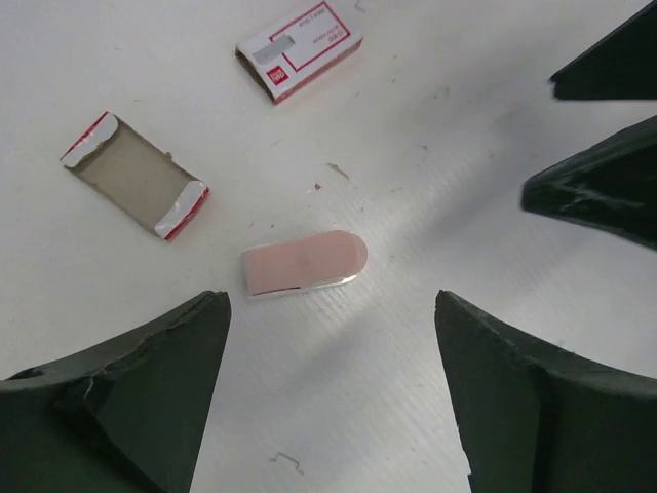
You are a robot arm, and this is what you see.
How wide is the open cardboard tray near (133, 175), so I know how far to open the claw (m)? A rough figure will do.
Probably around 0.04 metres.
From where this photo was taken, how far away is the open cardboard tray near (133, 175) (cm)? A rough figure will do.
I'd estimate 23 centimetres.
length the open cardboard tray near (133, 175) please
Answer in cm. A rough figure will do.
Around 8 centimetres long.
